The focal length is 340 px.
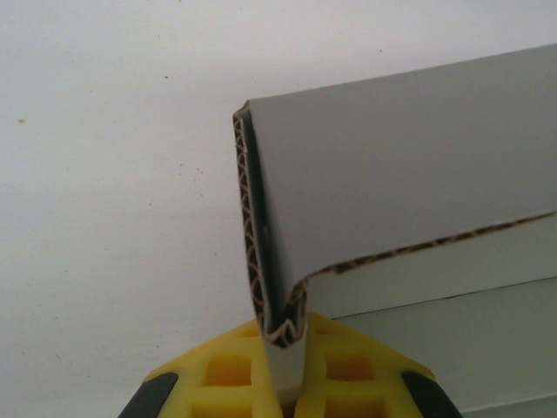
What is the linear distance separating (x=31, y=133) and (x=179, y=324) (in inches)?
5.16

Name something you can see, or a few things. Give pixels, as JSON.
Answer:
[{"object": "paper box", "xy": [399, 165]}]

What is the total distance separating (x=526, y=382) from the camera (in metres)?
0.169

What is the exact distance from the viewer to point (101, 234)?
0.169 m

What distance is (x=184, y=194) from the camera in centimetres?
18.6

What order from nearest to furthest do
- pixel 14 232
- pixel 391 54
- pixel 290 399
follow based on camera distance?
1. pixel 290 399
2. pixel 14 232
3. pixel 391 54

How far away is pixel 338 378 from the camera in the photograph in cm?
7.1

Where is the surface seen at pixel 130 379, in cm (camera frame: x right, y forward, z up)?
(-6.2, 14.6, -7.3)

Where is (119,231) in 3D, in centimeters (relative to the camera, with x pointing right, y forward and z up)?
(-7.9, 17.1, -1.1)

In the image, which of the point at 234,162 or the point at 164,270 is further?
the point at 234,162

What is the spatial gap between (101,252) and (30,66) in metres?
0.126

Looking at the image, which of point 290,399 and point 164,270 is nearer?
point 290,399

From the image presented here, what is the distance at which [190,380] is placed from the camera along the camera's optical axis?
6.1 centimetres

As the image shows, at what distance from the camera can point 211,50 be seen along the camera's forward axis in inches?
9.22

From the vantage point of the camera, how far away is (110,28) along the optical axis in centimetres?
22.4

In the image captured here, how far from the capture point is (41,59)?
0.668 ft

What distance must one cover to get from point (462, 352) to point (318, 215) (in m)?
0.146

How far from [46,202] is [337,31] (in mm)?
236
